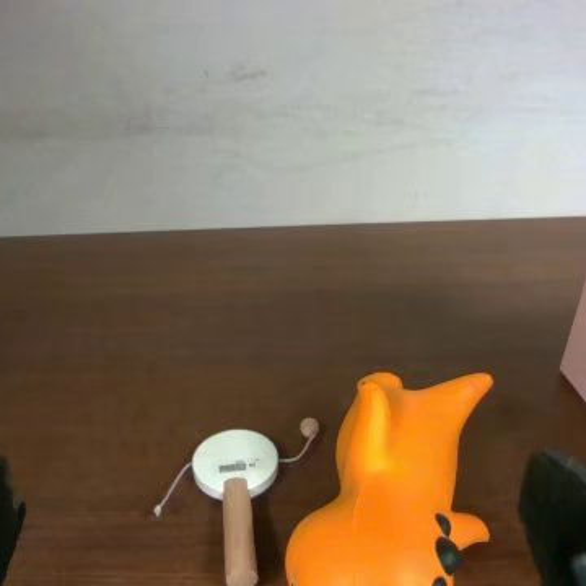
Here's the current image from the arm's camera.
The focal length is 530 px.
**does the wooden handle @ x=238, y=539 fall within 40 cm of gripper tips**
Yes.

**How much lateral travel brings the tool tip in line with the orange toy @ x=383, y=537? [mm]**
right by 43

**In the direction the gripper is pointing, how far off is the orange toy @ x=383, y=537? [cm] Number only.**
7.3

